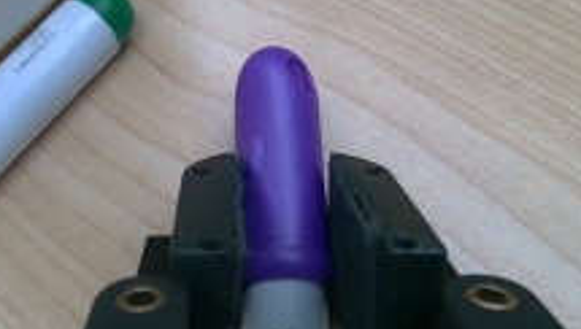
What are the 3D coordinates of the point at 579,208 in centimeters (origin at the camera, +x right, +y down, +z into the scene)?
(5.6, 0.9, 12.1)

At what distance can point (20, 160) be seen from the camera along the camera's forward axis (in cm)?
11.7

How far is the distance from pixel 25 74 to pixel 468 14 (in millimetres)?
99

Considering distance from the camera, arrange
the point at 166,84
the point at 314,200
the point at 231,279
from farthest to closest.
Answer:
the point at 166,84, the point at 314,200, the point at 231,279

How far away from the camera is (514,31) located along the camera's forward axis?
0.455 ft

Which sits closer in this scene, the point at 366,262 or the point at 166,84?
the point at 366,262

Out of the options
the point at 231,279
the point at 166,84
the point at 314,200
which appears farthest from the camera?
the point at 166,84

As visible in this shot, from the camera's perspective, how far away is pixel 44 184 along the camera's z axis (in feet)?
0.38

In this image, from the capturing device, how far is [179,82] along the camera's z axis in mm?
127

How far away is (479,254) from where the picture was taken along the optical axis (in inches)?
4.54

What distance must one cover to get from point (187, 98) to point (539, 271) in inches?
3.05

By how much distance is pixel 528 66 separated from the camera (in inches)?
5.30

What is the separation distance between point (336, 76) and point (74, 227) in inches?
2.52

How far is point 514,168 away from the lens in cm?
12.4

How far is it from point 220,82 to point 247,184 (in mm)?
39

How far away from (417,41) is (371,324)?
0.263 feet

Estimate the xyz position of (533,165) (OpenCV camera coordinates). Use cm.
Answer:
(4.9, 0.0, 12.4)

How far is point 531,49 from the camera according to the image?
0.14 metres

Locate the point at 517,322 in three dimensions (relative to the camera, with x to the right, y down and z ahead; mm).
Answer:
(24, 17, 66)

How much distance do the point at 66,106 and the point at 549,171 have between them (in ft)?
0.33

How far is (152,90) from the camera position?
126 millimetres

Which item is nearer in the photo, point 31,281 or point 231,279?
point 231,279

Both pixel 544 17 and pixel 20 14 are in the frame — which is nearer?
pixel 20 14
